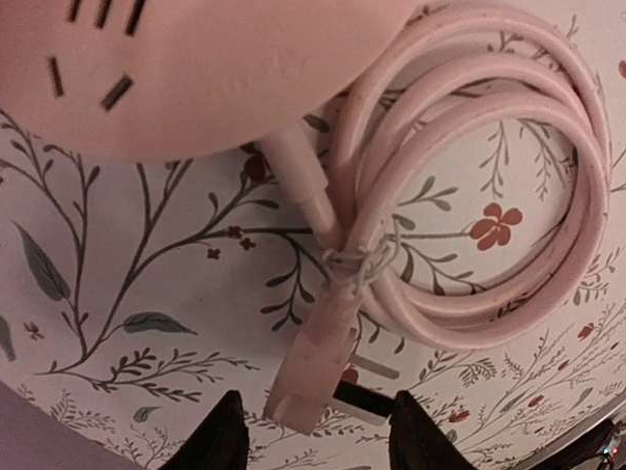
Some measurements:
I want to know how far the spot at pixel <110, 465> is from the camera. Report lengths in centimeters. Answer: The depth is 17.4 centimeters.
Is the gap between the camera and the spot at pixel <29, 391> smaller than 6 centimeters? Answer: no
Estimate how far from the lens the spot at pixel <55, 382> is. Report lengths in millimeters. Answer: 130 millimeters, roughly.
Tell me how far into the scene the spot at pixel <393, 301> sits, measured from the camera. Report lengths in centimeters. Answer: Somewhere near 9.5 centimeters.
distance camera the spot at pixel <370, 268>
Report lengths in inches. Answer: Around 3.3 inches.
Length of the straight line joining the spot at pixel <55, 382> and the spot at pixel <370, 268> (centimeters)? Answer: ~15.9 centimeters
